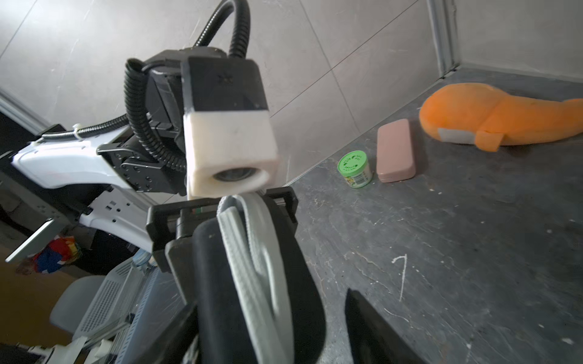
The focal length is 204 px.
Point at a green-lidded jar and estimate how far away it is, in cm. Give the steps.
Position in the image: (353, 167)
Edges: (349, 152), (360, 187)
Size in pixels = sqrt((360 - 349)^2 + (187 - 152)^2) = 37 px
Real size: about 8.1 cm
Distance from the camera = focal length * real size / size in pixels = 204 * 8.1 / 37 = 44.7 cm
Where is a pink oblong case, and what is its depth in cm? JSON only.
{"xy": [395, 151], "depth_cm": 43.7}
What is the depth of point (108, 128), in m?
0.225
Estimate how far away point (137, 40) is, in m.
0.499
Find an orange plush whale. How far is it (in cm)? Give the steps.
Position in the image: (489, 116)
Edges: (496, 151), (505, 92)
Size in pixels = sqrt((505 - 496)^2 + (151 - 92)^2) = 60 px
Real size: about 9.6 cm
Distance from the camera = focal length * real size / size in pixels = 204 * 9.6 / 60 = 32.6 cm
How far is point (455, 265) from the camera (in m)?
0.282
